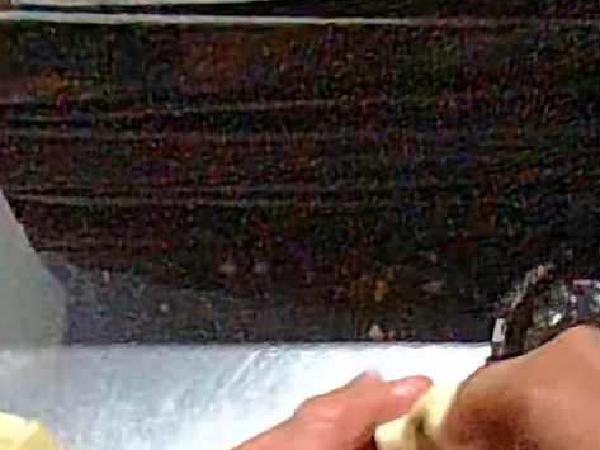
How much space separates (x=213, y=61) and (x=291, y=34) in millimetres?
51

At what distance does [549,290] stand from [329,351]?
145 millimetres

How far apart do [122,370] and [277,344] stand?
10.1 centimetres

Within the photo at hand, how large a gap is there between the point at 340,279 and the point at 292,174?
0.244ft

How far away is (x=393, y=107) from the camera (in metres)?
0.628

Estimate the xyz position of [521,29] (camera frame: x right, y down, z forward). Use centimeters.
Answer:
(13.5, -11.7, 60.6)

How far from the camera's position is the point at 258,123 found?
0.642m

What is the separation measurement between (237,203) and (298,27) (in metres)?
0.117

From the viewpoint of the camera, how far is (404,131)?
0.631 m

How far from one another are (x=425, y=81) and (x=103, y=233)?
22.9cm

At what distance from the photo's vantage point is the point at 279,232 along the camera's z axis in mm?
651

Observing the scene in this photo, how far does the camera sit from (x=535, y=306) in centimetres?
57.9

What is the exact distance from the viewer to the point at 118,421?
0.611 meters

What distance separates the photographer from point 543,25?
1.978 ft

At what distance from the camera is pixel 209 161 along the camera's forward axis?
0.651 m

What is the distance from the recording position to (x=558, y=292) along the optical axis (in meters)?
0.591

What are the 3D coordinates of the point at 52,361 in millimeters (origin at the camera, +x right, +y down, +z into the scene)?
(-161, 90, 650)

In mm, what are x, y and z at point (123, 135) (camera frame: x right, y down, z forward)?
(-111, -55, 647)
